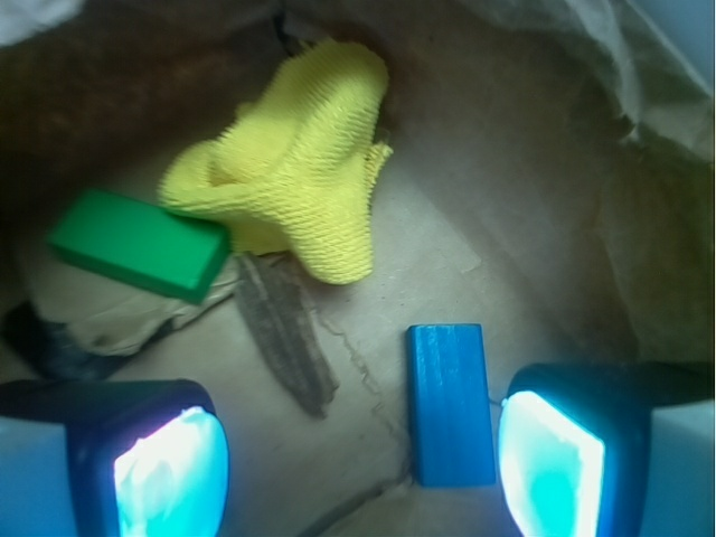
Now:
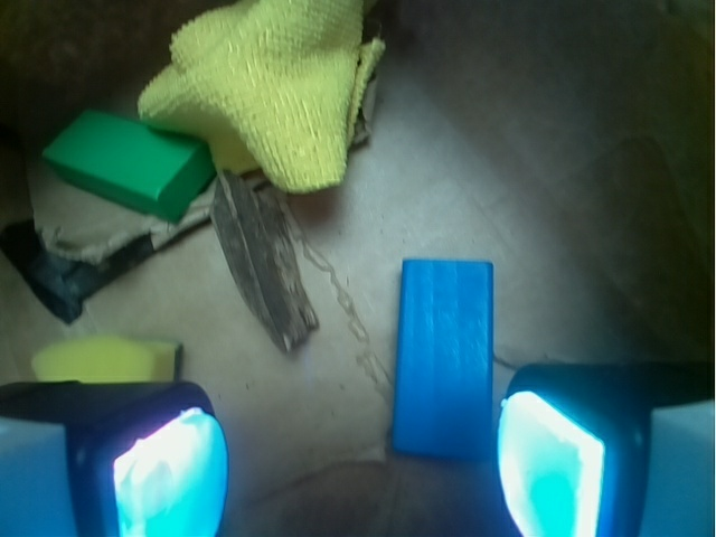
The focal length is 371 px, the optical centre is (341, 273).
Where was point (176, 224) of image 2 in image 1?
[198, 304]
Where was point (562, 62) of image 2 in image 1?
[530, 171]
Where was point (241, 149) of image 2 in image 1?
[269, 238]
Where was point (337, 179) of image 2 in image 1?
[369, 271]
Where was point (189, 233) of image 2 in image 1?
[209, 310]
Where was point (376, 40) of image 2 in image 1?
[386, 147]
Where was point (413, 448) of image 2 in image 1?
[437, 482]
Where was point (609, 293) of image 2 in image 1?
[560, 338]
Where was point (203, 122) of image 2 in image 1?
[243, 220]
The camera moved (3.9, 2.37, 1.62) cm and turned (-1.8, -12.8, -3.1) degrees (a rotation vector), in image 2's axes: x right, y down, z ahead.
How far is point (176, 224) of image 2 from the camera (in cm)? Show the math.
Same point in image 1: (198, 304)
Lens distortion: small
Without the rotation = (198, 304) rotated by (1.8, 12.8, 3.1) degrees = (286, 286)
Parallax in x = 286 − 176 = 110 px
Pixels from centre = 286 − 341 = -55 px
Depth = (focal length × move right − pixels from centre × move ahead) ÷ parallax = (371 × 3.9 − (-55) × 1.62) ÷ 110 = (1446.9 − (-89.1)) ÷ 110 = 1536 ÷ 110 = 14.0 cm
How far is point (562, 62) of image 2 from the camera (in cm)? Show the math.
Same point in image 1: (530, 171)
Lens distortion: too large to triangulate
Depth by eye ≈ 10.2 cm
